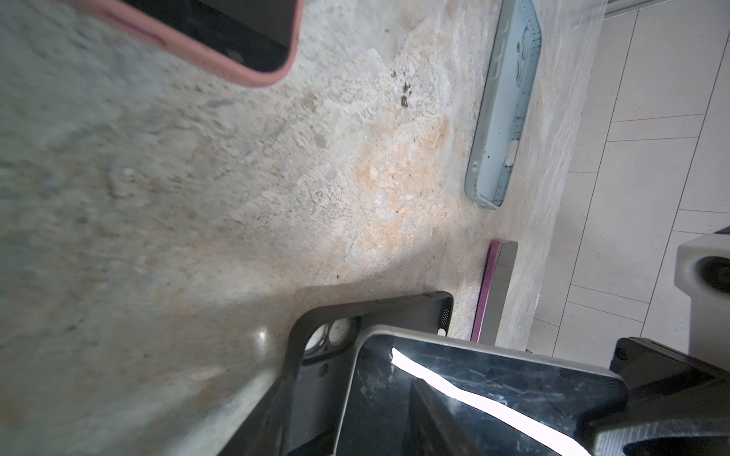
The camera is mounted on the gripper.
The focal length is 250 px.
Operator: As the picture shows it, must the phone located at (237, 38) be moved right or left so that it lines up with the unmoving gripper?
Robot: Right.
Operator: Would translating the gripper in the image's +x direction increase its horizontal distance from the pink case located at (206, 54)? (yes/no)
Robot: Yes.
